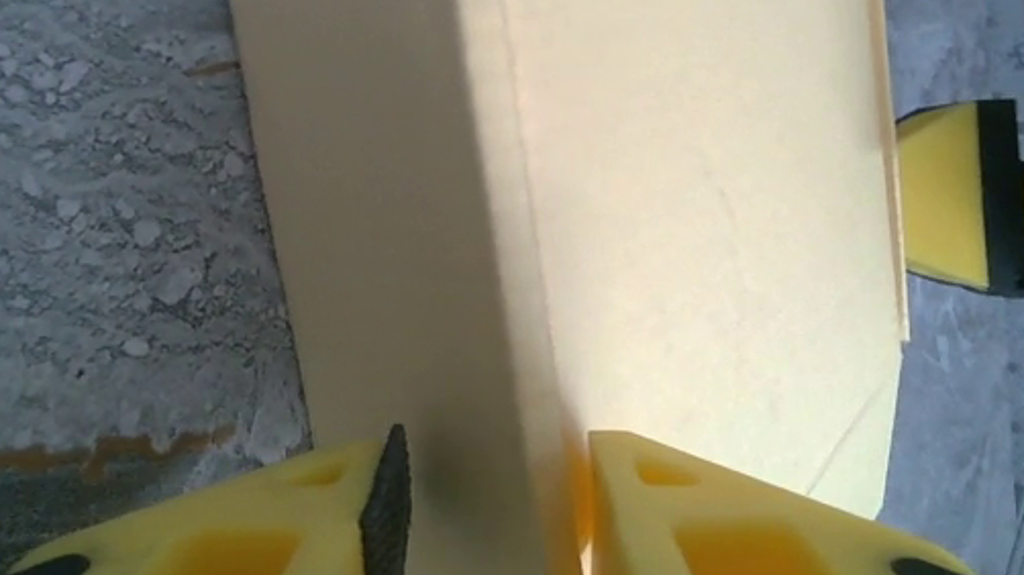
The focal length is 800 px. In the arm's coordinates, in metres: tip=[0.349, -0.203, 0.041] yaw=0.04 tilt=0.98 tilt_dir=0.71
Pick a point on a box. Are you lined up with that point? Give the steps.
Box: pixel (668, 158)
Spot straight below the gripper: (484, 479)
Gap right in the image ≈ 0.032 m
Gap up in the image ≈ 0.040 m
Image right, in the arm's axes = (cos(yaw), sin(yaw)) = (cos(0.04), sin(0.04)) = (0.999, 0.040)
Image up, in the arm's axes = (-sin(yaw), cos(yaw)) = (-0.040, 0.999)
Move = gap right × image right + gap up × image up = 0.032 × (0.999, 0.040) + 0.040 × (-0.040, 0.999) = (0.030, 0.041) m
New position = tip + move = (0.349, -0.203) + (0.030, 0.041) = (0.379, -0.162) m
Length of the move = √(0.030² + 0.041²) = 0.051 m
Lined up (within 0.02 m)? 0.051 ≥ 0.02, so no
